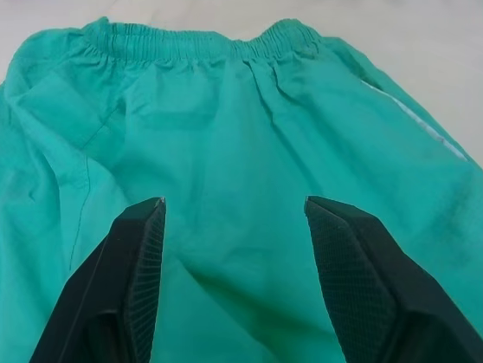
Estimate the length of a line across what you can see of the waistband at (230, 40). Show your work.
Real size ~ 16.2 cm
Opposite edges: (88, 39), (318, 41)
Apparent size = sqrt((318 - 88)**2 + (41 - 39)**2) = 230 px
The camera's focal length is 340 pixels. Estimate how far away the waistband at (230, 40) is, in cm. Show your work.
Distance from the camera = focal length * real size / apparent size = 340 * 16.2 / 230 = 23.9 cm
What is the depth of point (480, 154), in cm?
17.0
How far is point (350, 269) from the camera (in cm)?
7.4
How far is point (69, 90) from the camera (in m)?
0.21
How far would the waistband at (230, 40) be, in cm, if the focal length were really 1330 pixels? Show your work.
Distance from the camera = focal length * real size / apparent size = 1330 * 16.2 / 230 = 93.7 cm
